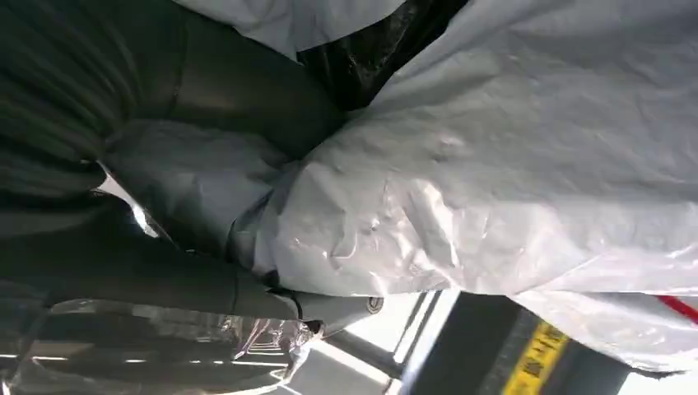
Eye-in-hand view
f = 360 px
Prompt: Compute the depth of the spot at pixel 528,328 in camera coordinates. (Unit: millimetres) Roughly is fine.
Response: 296

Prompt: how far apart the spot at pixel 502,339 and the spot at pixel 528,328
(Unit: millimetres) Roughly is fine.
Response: 23

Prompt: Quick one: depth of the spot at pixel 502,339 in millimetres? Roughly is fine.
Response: 299

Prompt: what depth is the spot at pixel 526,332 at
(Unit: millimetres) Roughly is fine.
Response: 296

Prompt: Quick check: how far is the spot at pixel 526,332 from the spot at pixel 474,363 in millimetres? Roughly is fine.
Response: 51

